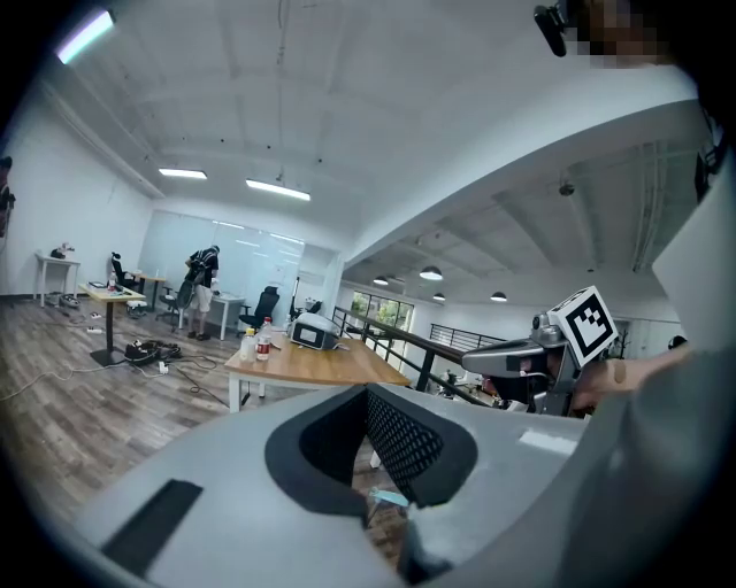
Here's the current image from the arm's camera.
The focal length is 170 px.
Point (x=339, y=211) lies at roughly 165.0 in from the camera.
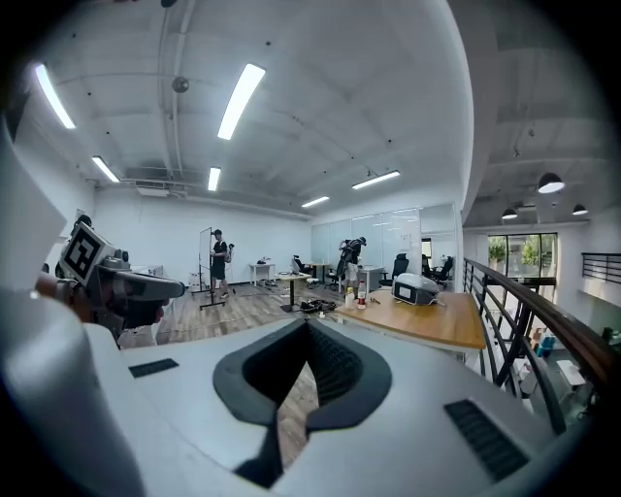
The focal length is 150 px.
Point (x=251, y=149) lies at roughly 124.3 in from the camera.
